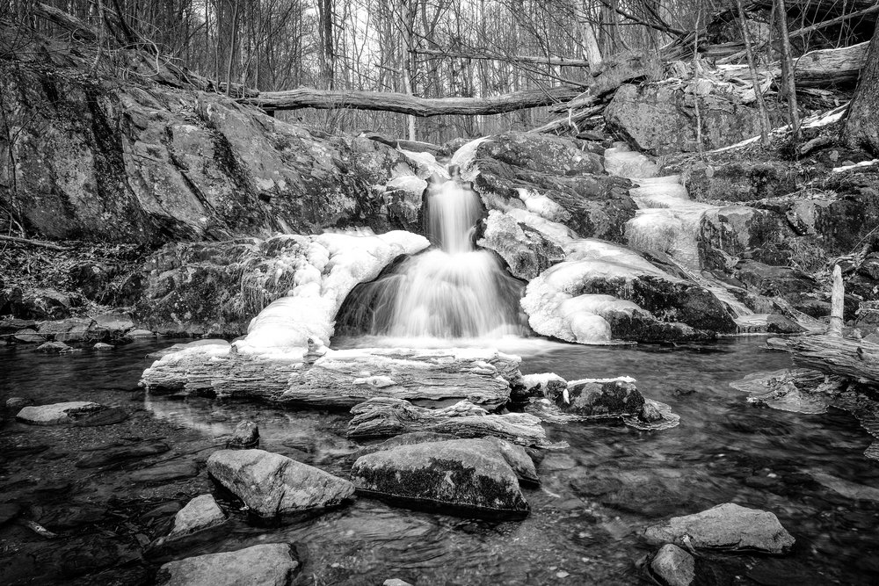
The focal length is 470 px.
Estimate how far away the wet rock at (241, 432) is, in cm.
303.3
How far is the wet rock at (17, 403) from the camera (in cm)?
375.2
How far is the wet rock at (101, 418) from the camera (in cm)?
341.3
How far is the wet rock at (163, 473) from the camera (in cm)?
258.4
